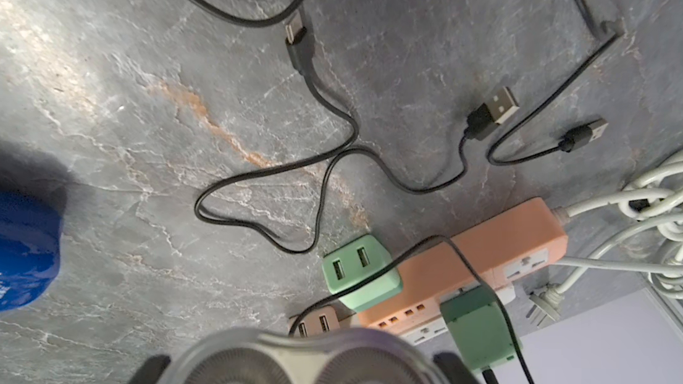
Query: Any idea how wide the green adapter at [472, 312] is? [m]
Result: The green adapter at [472, 312]: about 0.038 m.
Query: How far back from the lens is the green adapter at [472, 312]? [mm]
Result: 302 mm from the camera.
